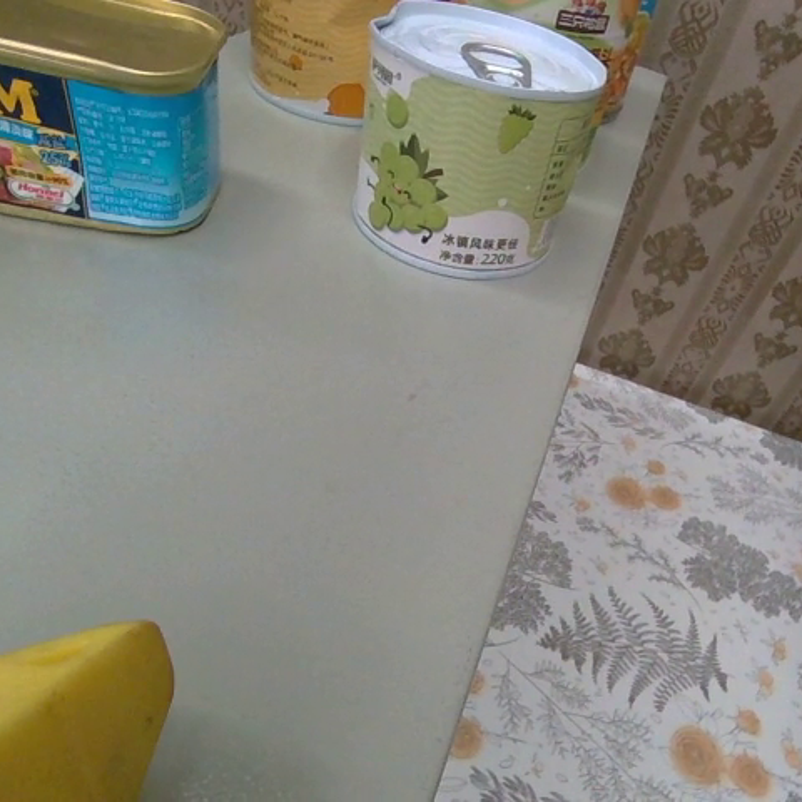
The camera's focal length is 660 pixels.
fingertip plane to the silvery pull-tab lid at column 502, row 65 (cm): 14.6
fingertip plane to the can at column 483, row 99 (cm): 12.6
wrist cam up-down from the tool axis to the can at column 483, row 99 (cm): 7.1 up
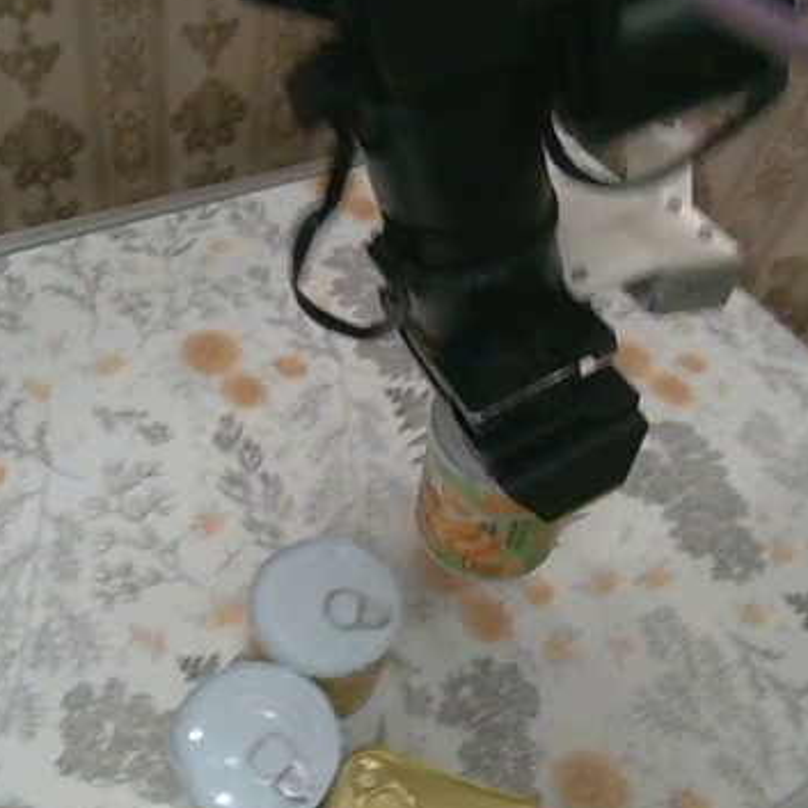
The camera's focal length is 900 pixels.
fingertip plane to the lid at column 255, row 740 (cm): 22.4
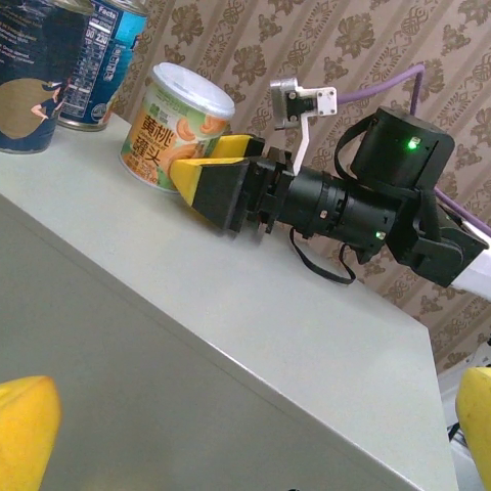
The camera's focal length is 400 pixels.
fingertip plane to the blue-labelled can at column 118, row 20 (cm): 28.8
